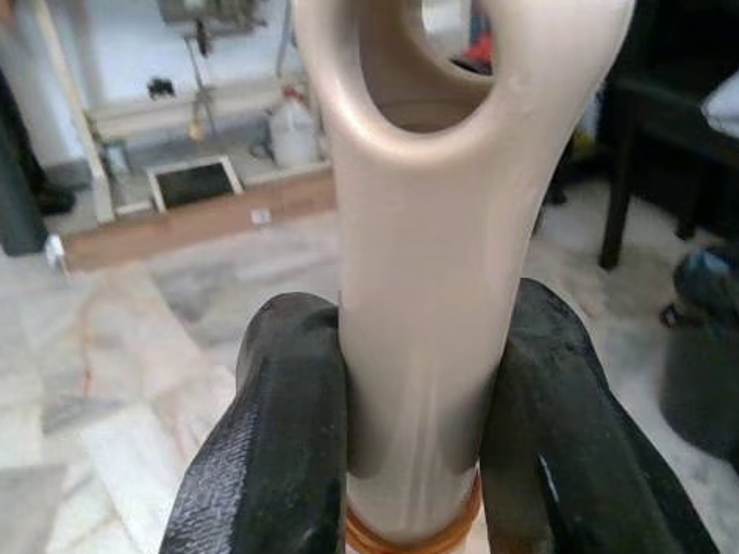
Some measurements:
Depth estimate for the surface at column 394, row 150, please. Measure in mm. The range from the camera to the surface at column 394, row 150 is 62 millimeters.
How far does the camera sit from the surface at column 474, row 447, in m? From the viewpoint of this photo, the surface at column 474, row 447 is 0.088 meters away.
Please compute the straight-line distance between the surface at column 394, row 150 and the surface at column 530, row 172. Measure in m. The vector from the surface at column 394, row 150 to the surface at column 530, row 172 has a length of 0.014 meters.
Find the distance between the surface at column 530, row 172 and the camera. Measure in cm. Relative to the camera, the surface at column 530, row 172 sits at a depth of 6.5 centimeters.
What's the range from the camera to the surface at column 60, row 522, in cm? The surface at column 60, row 522 has a depth from the camera of 102.4 centimeters.
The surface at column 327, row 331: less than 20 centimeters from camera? yes
